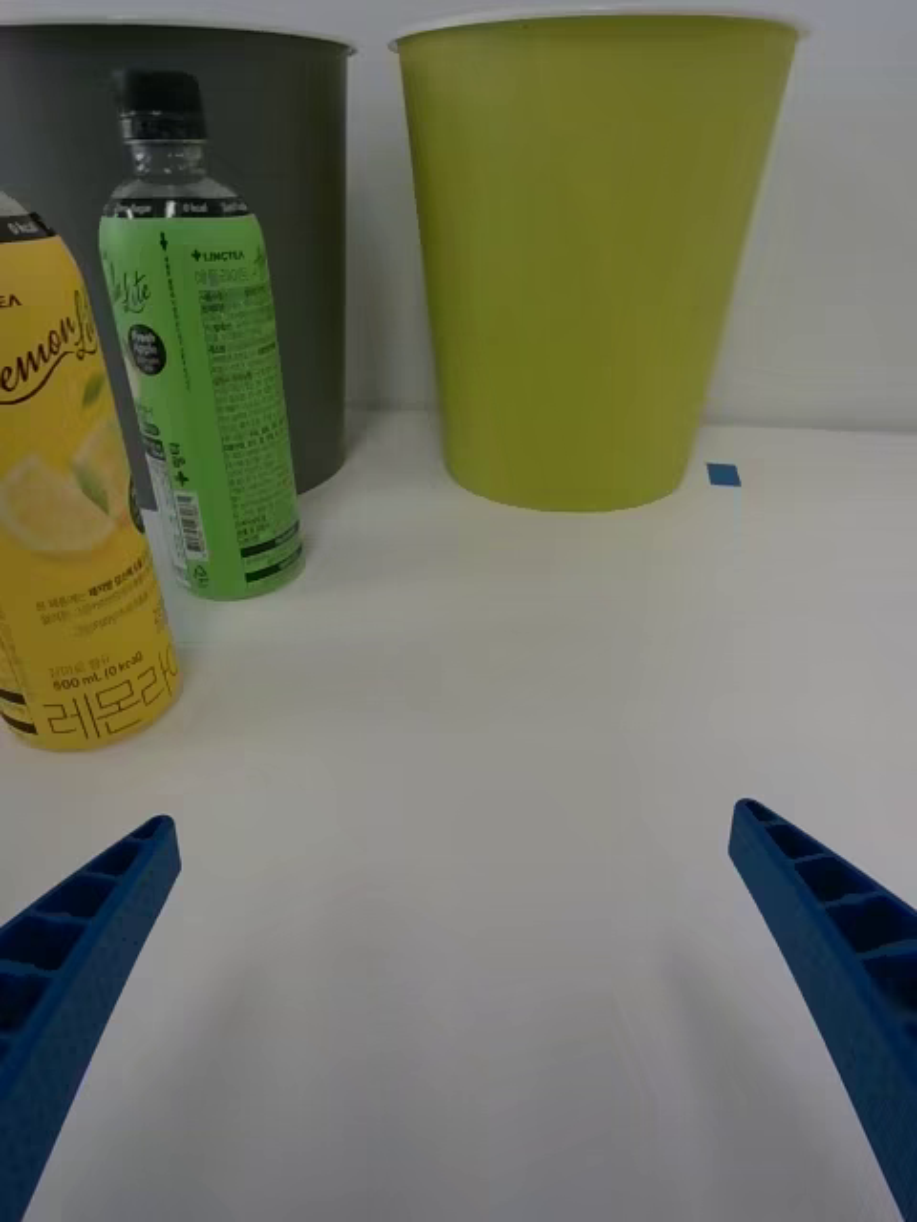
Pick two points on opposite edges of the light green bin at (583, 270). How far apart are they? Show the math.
True span ≈ 22.8 cm
Edge pixels: (597, 16), (597, 510)
Span in pixels = 510 - 16 = 494 px
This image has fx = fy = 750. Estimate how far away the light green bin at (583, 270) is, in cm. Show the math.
Distance = focal length · true span / span in pixels = 750 · 22.8 / 494 = 34.6 cm
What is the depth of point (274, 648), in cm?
32.0
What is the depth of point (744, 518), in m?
0.43
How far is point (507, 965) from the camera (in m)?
0.20
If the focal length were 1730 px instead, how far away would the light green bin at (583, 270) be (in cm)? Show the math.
Distance = focal length · true span / span in pixels = 1730 · 22.8 / 494 = 79.8 cm
